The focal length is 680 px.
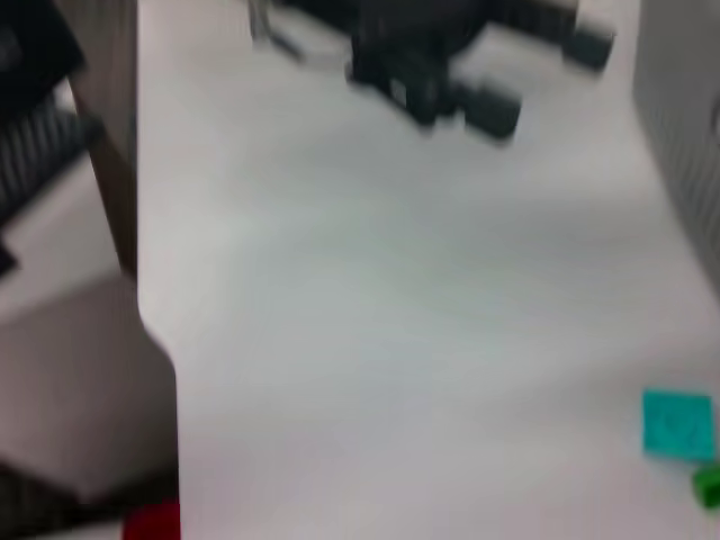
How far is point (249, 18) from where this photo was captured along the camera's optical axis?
2.027 ft

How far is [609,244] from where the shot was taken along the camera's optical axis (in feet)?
1.345

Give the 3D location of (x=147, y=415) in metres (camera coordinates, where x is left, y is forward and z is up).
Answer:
(0.242, 0.758, -0.159)

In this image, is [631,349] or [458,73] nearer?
[631,349]

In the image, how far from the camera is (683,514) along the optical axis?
0.322 m

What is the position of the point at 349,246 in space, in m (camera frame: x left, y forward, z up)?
(0.012, 0.448, 0.017)

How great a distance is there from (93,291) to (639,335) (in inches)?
17.94

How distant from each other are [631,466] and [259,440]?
7.73 inches

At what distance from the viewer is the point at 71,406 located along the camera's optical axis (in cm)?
71.0

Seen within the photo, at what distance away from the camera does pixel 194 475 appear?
38.2 centimetres

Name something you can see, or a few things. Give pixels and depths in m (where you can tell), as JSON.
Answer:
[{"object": "teal block", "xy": [677, 423], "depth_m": 0.335}, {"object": "small green block", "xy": [708, 485]}]

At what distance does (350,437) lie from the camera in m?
0.375

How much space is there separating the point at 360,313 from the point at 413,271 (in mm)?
43

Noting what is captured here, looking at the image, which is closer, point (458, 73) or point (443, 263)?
point (443, 263)

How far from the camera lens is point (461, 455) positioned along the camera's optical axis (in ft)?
1.172

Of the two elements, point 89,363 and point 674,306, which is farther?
point 89,363

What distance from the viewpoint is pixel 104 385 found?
69.6 centimetres

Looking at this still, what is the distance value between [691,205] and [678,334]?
0.230 feet
